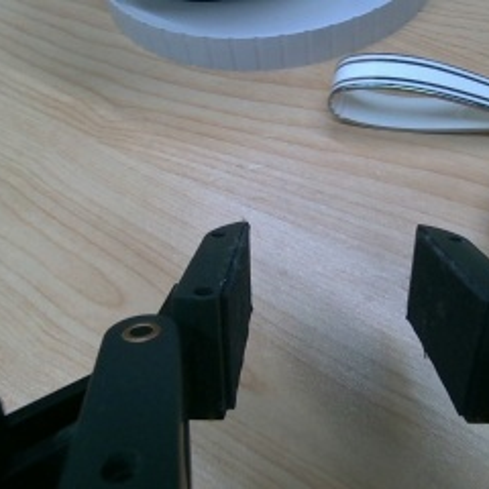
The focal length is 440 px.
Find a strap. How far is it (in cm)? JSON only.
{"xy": [396, 92], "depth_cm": 16.0}
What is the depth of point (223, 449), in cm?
11.3
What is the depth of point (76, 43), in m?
0.202
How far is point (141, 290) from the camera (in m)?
0.137
